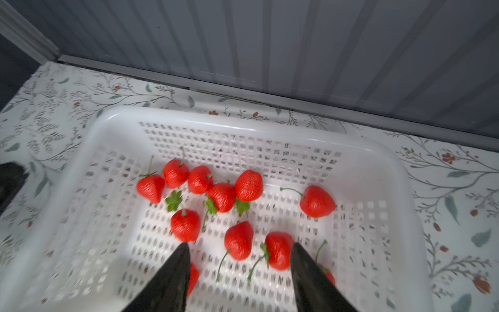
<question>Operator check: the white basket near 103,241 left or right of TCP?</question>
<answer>left</answer>
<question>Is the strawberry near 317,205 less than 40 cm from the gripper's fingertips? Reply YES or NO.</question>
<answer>YES</answer>
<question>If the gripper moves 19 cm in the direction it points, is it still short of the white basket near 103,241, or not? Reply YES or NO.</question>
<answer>NO</answer>
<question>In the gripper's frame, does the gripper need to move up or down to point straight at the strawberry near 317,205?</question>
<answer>down</answer>
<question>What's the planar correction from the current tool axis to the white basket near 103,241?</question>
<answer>left: 17.7 cm; down: 10.5 cm</answer>
